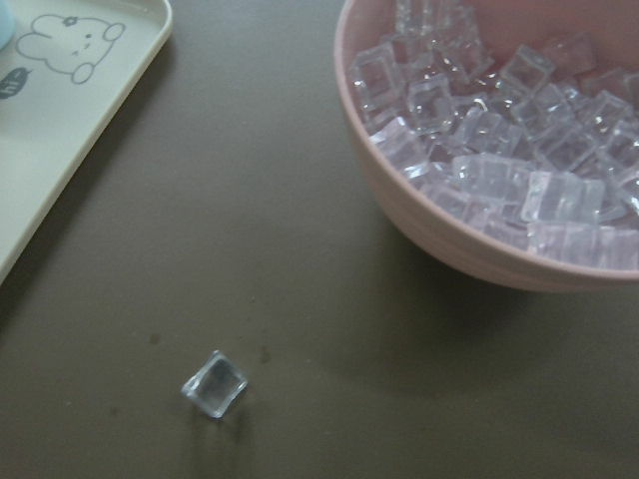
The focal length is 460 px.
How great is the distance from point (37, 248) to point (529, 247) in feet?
0.821

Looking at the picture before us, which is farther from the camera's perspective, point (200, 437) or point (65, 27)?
point (65, 27)

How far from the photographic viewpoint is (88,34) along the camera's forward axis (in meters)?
0.320

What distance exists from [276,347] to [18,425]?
0.126 metres

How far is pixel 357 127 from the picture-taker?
0.588 ft

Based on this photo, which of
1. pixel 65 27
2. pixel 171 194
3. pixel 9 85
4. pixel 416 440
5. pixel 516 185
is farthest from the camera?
pixel 65 27

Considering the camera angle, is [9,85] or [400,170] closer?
[400,170]

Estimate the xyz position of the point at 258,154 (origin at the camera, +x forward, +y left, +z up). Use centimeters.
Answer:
(28.9, 3.9, 5.5)

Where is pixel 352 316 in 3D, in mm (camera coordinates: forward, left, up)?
(249, -18, -40)

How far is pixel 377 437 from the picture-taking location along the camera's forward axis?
225mm

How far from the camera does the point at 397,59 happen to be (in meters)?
0.245

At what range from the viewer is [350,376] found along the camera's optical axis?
0.774 feet

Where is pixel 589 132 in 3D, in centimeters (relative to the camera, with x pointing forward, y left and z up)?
(23.6, -13.7, 5.6)

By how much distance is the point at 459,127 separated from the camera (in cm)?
24.6

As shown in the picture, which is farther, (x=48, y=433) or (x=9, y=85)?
(x=9, y=85)

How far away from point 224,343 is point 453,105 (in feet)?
0.568

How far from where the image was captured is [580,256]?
187mm

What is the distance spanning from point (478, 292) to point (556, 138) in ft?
0.296

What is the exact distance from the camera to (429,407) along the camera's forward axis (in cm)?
23.1

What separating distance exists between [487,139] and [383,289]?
0.096 meters

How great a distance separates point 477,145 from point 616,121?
71mm

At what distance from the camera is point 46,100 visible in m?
0.295

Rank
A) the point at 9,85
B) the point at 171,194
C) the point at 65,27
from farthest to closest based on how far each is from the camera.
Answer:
1. the point at 65,27
2. the point at 9,85
3. the point at 171,194
